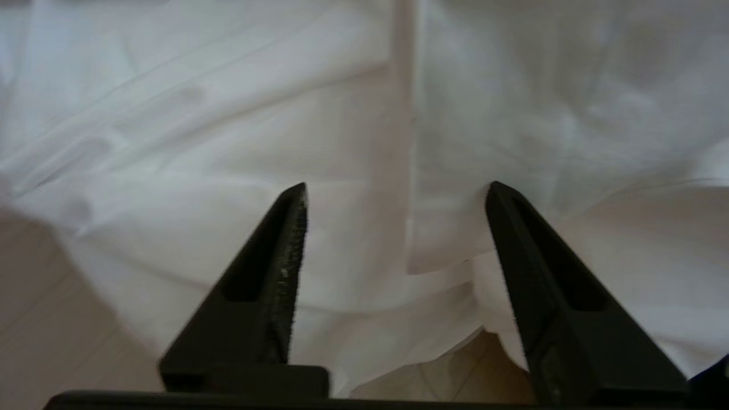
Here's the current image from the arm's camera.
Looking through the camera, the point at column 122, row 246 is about 0.174 m away.
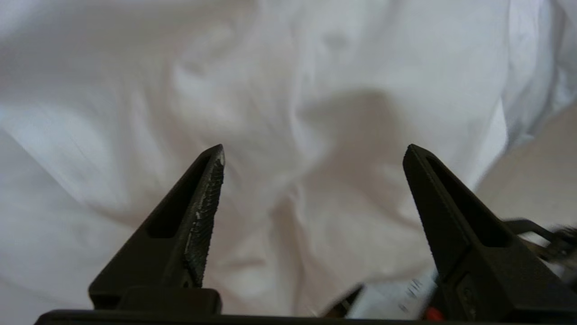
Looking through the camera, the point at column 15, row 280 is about 0.199 m away.
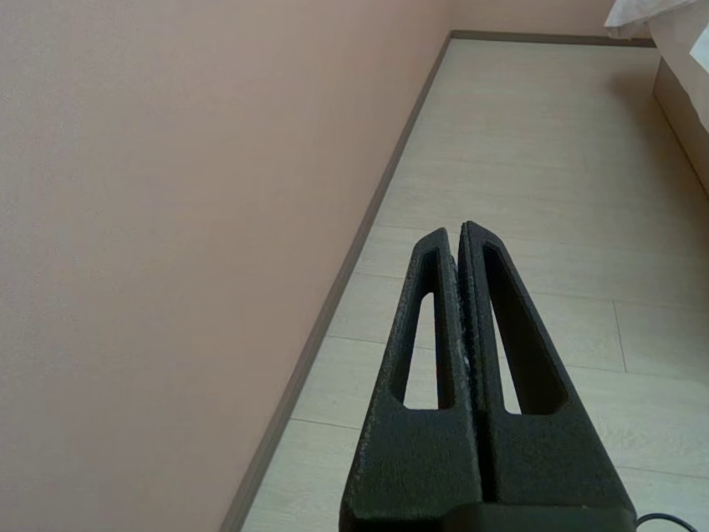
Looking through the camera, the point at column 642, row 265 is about 1.138 m away.
